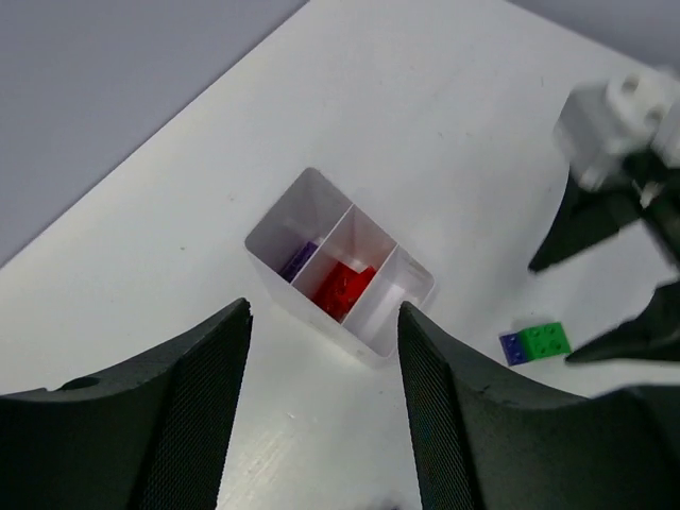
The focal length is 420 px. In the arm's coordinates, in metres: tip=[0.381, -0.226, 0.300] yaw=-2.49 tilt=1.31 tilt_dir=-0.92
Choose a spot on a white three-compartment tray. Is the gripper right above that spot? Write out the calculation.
White three-compartment tray: pixel (315, 213)
Where the gripper would land: (333, 398)
Error right in the image ≈ -0.022 m
Error up in the image ≈ 0.173 m
Image right, in the arm's axes = (cos(yaw), sin(yaw)) = (cos(-2.49), sin(-2.49)) = (-0.795, -0.606)
Image up, in the arm's axes = (-sin(yaw), cos(yaw)) = (0.606, -0.795)
Move = error right × image right + error up × image up = -0.022 × (-0.795, -0.606) + 0.173 × (0.606, -0.795) = (0.122, -0.124) m
Target = tip + move = (0.381, -0.226) + (0.122, -0.124) = (0.503, -0.350) m
Length of the move = √(0.122² + (-0.124)²) = 0.174 m
Lined up (within 0.02 m)? 0.174 ≥ 0.02, so no
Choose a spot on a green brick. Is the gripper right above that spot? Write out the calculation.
Green brick: pixel (544, 340)
Where the gripper would land: (333, 398)
Error right in the image ≈ 0.208 m
Error up in the image ≈ 0.053 m
Image right, in the arm's axes = (cos(yaw), sin(yaw)) = (cos(-2.49), sin(-2.49)) = (-0.795, -0.606)
Image up, in the arm's axes = (-sin(yaw), cos(yaw)) = (0.606, -0.795)
Move = error right × image right + error up × image up = 0.208 × (-0.795, -0.606) + 0.053 × (0.606, -0.795) = (-0.133, -0.168) m
Target = tip + move = (0.381, -0.226) + (-0.133, -0.168) = (0.248, -0.394) m
Length of the move = √((-0.133)² + (-0.168)²) = 0.214 m
Lined up (within 0.02 m)? 0.214 ≥ 0.02, so no
